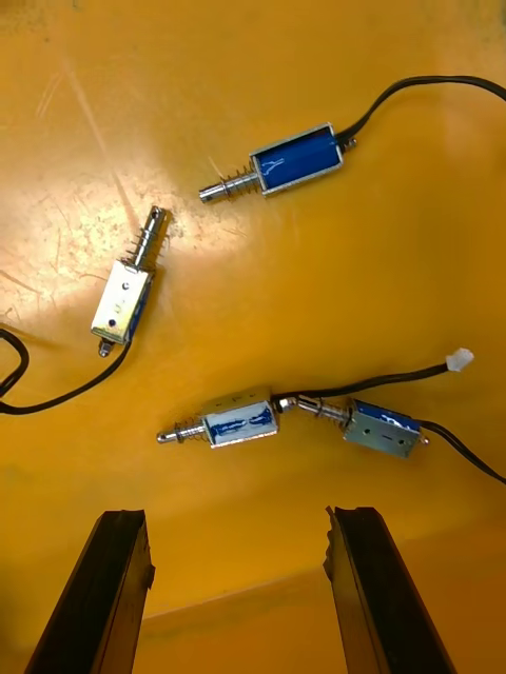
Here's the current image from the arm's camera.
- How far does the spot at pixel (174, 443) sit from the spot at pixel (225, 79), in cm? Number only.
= 14.9
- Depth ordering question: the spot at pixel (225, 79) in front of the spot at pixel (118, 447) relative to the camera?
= Yes
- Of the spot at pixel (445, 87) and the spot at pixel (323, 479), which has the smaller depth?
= spot at pixel (445, 87)
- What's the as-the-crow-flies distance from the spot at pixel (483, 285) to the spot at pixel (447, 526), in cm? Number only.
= 11.5
